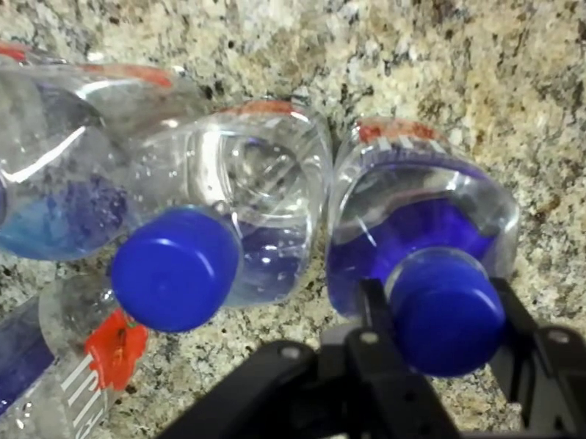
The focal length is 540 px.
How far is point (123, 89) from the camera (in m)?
0.207
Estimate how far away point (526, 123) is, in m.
0.292
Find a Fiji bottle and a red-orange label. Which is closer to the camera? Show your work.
Fiji bottle: at (14, 180), depth ≈ 16.1 cm
Red-orange label: at (115, 346), depth ≈ 29.4 cm
Compare the depths: 16.1 < 29.4
Answer: Fiji bottle
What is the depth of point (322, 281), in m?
0.333
